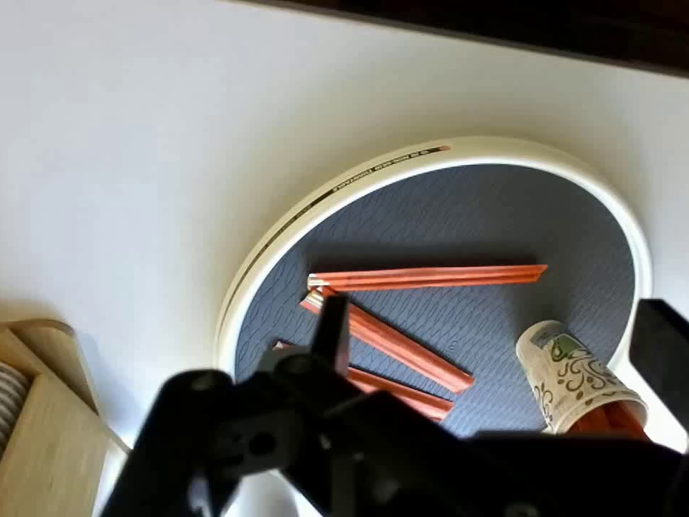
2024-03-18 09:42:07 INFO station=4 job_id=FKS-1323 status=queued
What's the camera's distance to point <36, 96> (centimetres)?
~36.1 cm
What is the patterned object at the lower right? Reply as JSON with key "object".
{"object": "paper cup"}
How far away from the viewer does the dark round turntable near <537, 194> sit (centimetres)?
~44.4 cm
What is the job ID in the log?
The job ID is FKS-1323.
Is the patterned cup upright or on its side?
The patterned cup is lying on its side.
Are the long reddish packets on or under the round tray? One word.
On
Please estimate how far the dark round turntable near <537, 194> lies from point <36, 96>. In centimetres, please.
~37.9 cm
